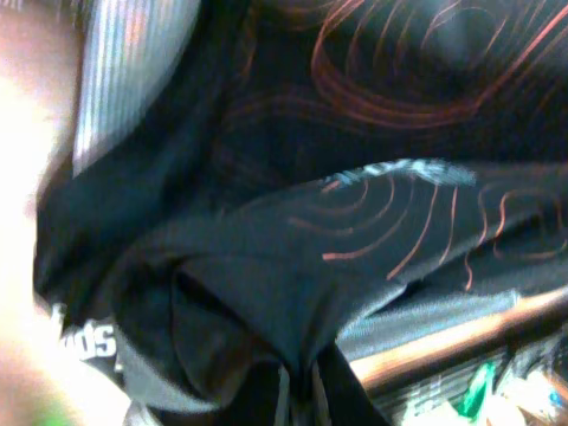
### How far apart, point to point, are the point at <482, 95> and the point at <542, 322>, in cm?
31.5 cm

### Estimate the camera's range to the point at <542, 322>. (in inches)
Maybe 16.1 in.

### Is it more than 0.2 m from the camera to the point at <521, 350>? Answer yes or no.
yes

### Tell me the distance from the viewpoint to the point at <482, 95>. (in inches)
8.7 in, roughly.

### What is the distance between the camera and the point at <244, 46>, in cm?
Roughly 15.7 cm.

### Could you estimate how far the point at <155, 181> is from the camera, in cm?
The camera is 16.7 cm from the point at <155, 181>.

